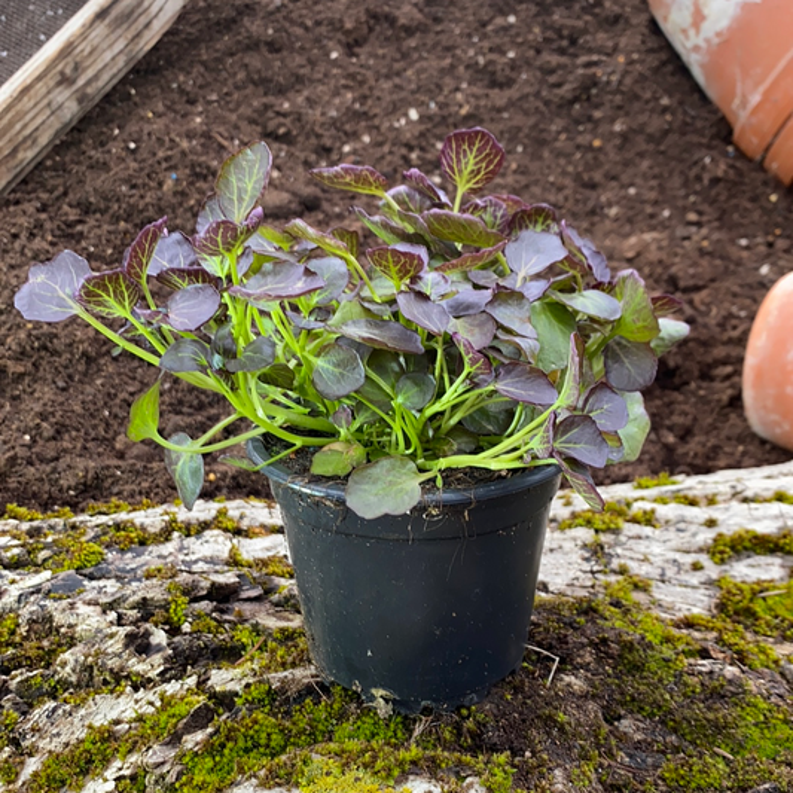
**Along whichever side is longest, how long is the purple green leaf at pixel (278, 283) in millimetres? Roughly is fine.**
35 millimetres

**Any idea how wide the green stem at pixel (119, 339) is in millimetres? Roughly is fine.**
3 millimetres

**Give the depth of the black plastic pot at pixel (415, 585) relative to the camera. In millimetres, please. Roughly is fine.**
476 millimetres

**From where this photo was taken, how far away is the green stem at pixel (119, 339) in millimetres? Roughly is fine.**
447 millimetres

